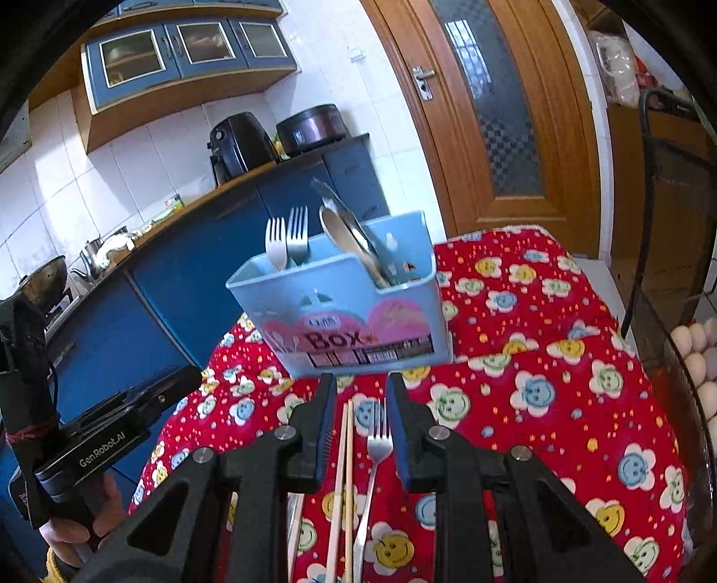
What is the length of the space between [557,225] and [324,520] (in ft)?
4.81

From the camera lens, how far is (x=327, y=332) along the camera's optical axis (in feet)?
0.79

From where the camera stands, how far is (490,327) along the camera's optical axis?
0.901 feet

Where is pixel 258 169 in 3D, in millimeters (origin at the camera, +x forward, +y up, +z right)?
(735, 442, -314)

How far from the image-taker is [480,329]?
0.911 feet

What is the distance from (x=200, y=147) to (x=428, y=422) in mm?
1440

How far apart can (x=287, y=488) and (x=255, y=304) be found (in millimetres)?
207

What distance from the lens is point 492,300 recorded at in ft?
0.99

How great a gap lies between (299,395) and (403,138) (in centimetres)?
132.9

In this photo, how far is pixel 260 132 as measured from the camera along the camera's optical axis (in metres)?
0.90

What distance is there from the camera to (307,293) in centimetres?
22.0

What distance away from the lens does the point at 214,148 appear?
85.3 cm

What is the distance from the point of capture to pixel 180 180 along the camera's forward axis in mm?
928

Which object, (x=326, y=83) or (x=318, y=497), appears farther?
(x=326, y=83)

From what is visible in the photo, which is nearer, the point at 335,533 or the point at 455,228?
the point at 335,533

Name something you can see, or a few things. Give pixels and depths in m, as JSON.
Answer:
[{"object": "cloth", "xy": [560, 358], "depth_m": 0.189}, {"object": "box", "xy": [344, 310], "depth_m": 0.220}, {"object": "chopsticks", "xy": [342, 457], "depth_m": 0.201}]

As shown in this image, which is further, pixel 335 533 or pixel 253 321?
pixel 253 321

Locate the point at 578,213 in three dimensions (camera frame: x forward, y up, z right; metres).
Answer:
(0.949, 0.473, 1.058)
